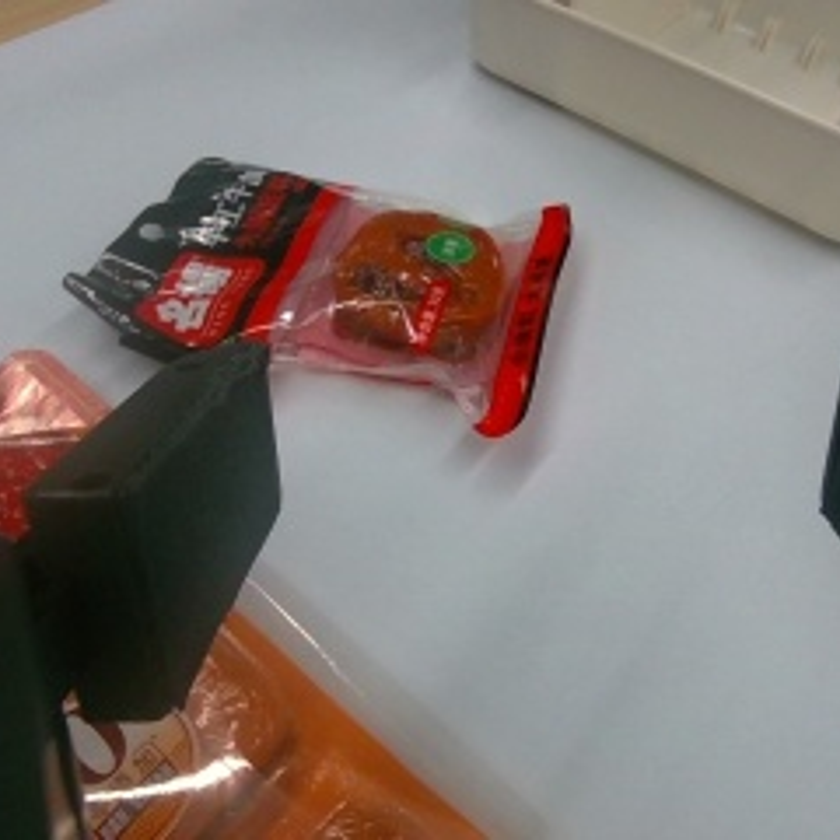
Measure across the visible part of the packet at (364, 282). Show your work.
True span ~ 15.2 cm
Endpoints: (127, 227), (543, 325)
Span in pixels = sqrt((543 - 127)**2 + (325 - 227)**2) = 427 px
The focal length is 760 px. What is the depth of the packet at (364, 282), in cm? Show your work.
Depth = focal length * true span / span in pixels = 760 * 15.2 / 427 = 27.1 cm
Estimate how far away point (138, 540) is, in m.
0.070
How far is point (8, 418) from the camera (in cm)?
22.5
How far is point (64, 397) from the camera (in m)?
0.229
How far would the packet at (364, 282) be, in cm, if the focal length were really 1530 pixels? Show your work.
Depth = focal length * true span / span in pixels = 1530 * 15.2 / 427 = 54.5 cm
